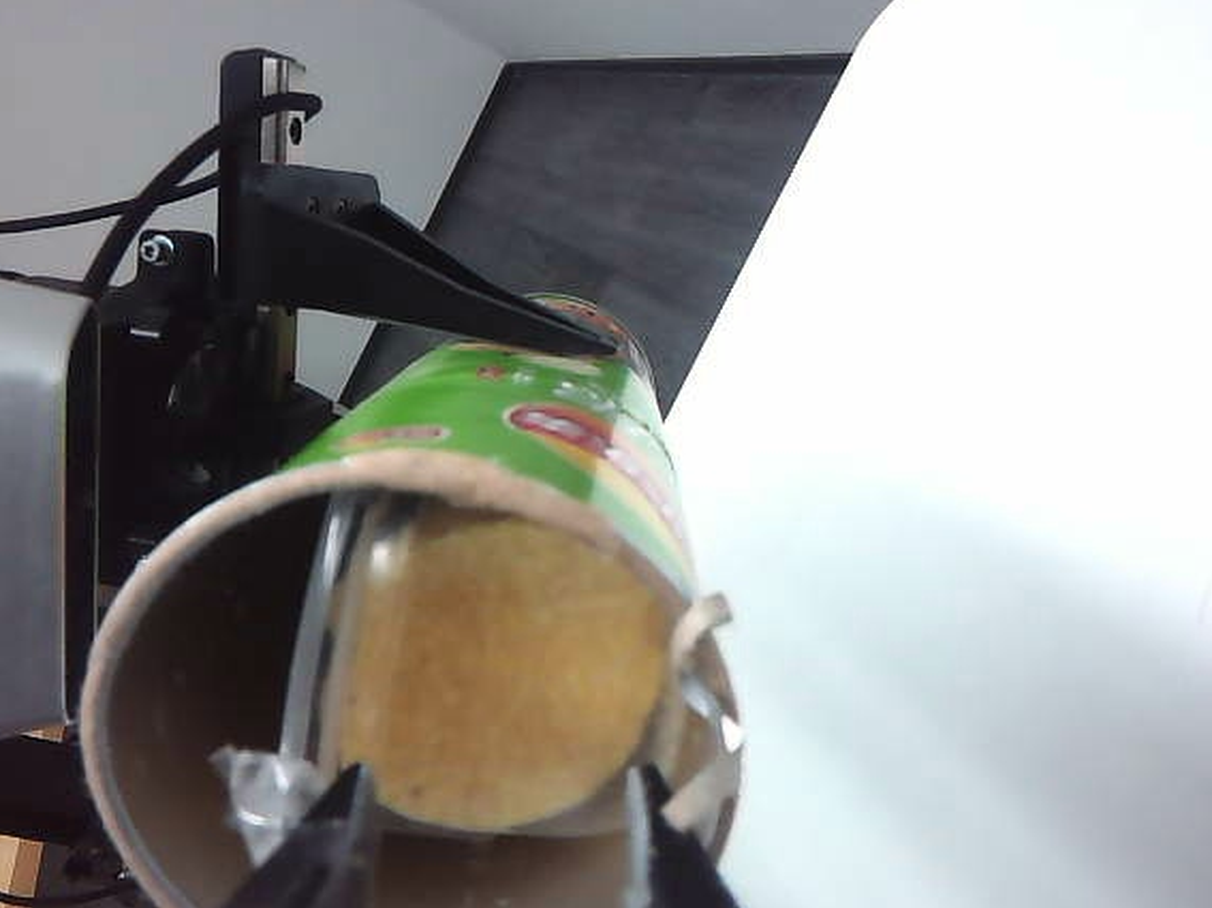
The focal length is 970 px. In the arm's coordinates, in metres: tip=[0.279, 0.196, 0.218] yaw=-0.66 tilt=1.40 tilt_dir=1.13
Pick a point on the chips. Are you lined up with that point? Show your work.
Chips: pixel (505, 682)
Going straight down, the gripper lands: right of the picture
Error right in the picture ≈ -0.023 m
Error up in the picture ≈ 0.023 m
Picture right, in the arm's axes = (cos(yaw), sin(yaw)) = (cos(-0.66), sin(-0.66)) = (0.790, -0.613)
Picture up, in the arm's axes = (-sin(yaw), cos(yaw)) = (0.613, 0.790)
Move = error right × picture right + error up × picture up = -0.023 × (0.790, -0.613) + 0.023 × (0.613, 0.790) = (-0.004, 0.032) m
New position = tip + move = (0.279, 0.196) + (-0.004, 0.032) = (0.275, 0.228) m
Distance to move = √((-0.004)² + 0.032²) = 0.032 m
Lined up (within 0.02 m)? 0.032 ≥ 0.02, so no
